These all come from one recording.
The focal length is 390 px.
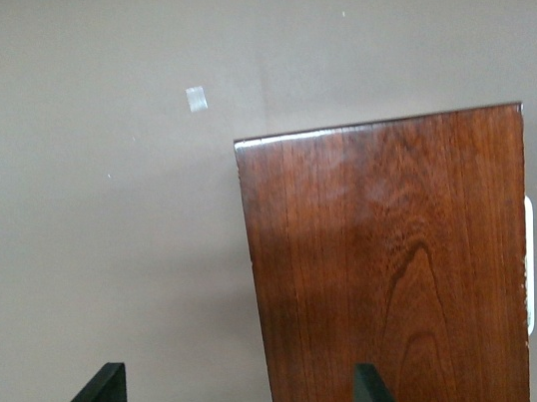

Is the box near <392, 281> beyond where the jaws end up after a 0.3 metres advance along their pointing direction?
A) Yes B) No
B)
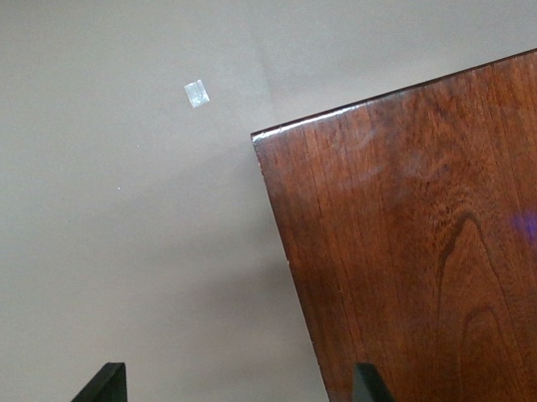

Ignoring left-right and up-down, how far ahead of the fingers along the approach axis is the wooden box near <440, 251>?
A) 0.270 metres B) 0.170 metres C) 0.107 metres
B)
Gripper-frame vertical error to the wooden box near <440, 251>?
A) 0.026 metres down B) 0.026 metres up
B)
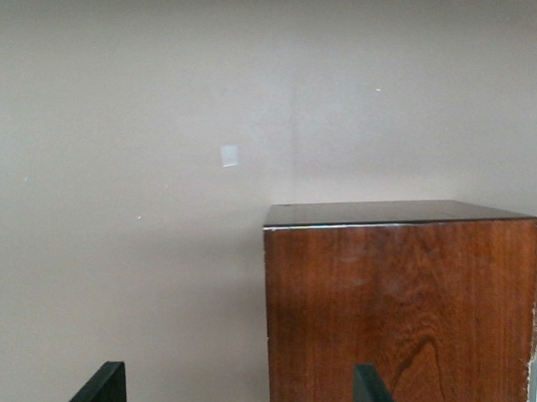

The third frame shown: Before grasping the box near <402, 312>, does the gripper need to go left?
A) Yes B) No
B)
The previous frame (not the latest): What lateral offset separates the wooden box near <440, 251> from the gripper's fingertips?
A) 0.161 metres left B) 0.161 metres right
B)
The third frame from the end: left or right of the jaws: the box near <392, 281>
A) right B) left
A)
